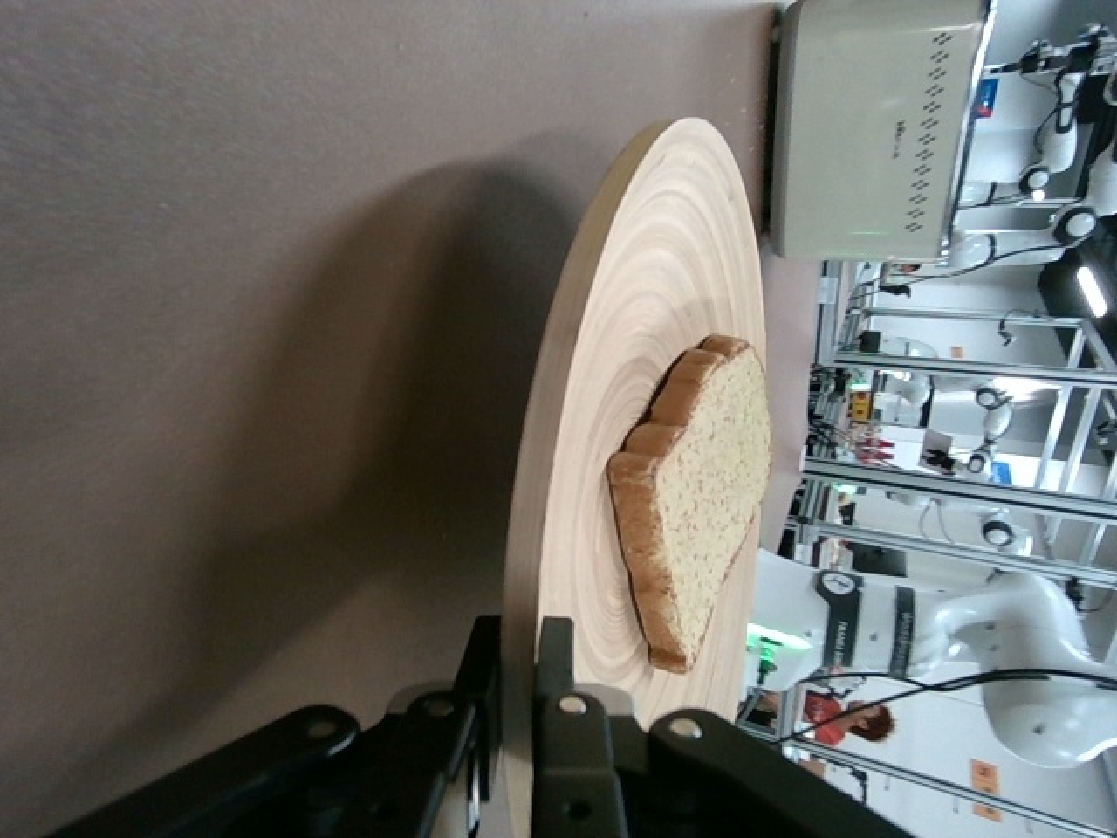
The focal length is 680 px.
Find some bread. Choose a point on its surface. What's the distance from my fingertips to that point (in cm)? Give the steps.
Where the fingertips would meet: pixel (521, 682), depth ≈ 16.4 cm
Bread: pixel (698, 494), depth ≈ 28.6 cm
Forward = object depth − fingertip depth = 28.6 − 16.4 = 12.2 cm
Right of the fingertips ≈ 6.7 cm
Down from the fingertips ≈ -3.3 cm
Total distance = √(forward² + right² + down²) = √(12.2² + 6.7² + (-3.3)²) = 14.3 cm
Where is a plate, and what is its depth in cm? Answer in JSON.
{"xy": [594, 454], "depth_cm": 23.0}
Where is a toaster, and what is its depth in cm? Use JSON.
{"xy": [871, 133], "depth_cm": 62.8}
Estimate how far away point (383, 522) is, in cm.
19.9
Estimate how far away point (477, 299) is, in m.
0.231
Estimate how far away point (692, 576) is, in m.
0.289
